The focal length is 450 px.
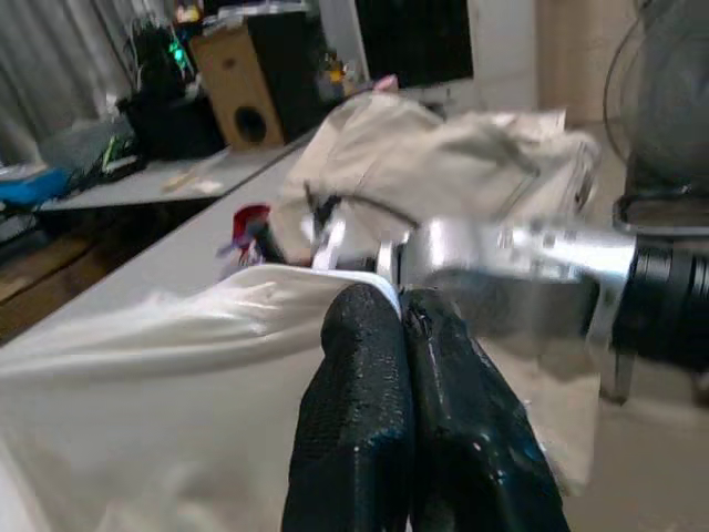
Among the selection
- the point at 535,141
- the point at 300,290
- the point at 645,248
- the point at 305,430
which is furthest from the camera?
the point at 535,141

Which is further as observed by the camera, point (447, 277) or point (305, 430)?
point (447, 277)

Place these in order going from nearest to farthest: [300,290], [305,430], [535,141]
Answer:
[305,430] < [300,290] < [535,141]

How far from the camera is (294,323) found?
0.123 m

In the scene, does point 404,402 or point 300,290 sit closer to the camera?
point 404,402

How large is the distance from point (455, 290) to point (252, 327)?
139mm

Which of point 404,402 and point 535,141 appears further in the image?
point 535,141

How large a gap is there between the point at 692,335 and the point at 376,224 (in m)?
0.282

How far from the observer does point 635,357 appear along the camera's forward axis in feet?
0.769

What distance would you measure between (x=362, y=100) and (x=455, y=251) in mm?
447

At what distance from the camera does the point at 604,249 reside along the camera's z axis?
0.226m

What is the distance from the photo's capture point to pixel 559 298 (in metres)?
0.229

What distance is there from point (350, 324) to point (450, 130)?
16.49 inches

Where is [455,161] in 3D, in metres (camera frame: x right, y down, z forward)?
(0.093, -0.108, 0.434)

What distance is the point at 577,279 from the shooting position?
0.224 metres

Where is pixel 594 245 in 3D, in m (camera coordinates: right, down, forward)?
(0.120, -0.014, 0.228)

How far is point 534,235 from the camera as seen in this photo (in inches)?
9.32

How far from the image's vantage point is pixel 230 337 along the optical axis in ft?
0.420

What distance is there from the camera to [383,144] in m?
0.494

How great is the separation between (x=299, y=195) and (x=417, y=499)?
484mm

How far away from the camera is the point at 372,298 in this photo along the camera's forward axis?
8.3 cm

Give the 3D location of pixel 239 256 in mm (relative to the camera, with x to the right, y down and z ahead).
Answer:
(-196, -26, 738)
